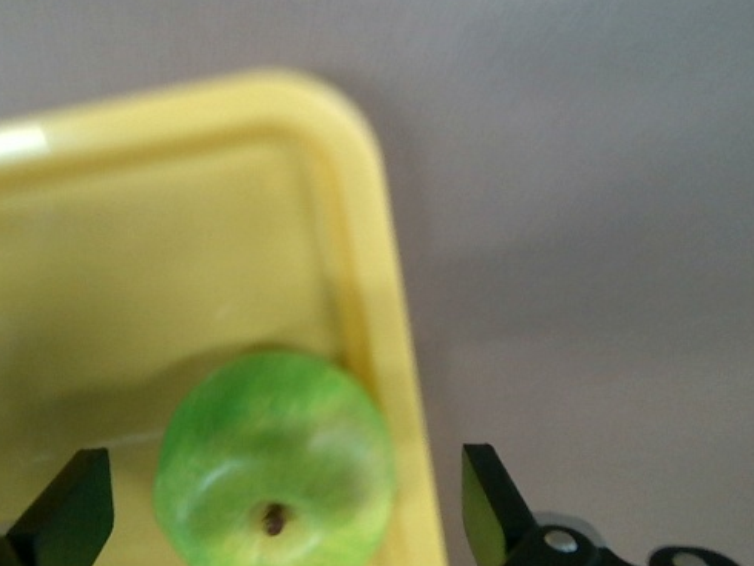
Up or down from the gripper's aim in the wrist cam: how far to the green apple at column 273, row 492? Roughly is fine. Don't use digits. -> Two centimetres down
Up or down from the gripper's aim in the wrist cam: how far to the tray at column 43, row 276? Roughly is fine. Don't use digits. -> Four centimetres up
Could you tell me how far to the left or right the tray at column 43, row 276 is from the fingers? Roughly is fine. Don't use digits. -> Nine centimetres left
